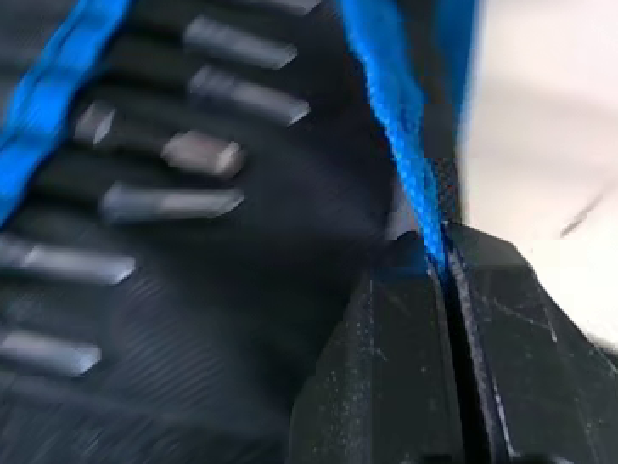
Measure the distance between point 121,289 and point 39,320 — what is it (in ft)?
0.049

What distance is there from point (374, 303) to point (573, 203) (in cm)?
9.5

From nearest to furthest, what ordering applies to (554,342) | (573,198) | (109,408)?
(554,342) < (109,408) < (573,198)

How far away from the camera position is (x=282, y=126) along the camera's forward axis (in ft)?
0.476

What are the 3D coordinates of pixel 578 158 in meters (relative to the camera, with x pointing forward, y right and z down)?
(0.155, 0.065, -0.018)

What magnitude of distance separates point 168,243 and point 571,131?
99 mm

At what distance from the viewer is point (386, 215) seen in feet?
0.438

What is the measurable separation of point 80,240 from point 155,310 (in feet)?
0.070

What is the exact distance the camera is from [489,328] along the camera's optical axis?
66 millimetres

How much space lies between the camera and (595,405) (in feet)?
0.196

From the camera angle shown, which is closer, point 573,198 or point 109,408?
point 109,408

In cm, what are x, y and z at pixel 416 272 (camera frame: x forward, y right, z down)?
(7.6, 1.2, 0.5)

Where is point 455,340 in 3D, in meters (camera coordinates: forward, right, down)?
(0.070, 0.015, 0.011)

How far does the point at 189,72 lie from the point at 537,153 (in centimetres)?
8.3

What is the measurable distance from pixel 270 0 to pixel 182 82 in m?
0.031

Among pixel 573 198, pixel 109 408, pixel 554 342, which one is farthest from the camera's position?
pixel 573 198

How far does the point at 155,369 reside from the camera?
121 millimetres

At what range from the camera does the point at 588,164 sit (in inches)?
6.09

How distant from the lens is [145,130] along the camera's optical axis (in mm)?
144

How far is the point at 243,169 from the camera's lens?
140 millimetres

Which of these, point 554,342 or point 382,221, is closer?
point 554,342

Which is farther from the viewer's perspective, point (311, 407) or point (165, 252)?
point (165, 252)

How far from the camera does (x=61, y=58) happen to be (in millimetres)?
150
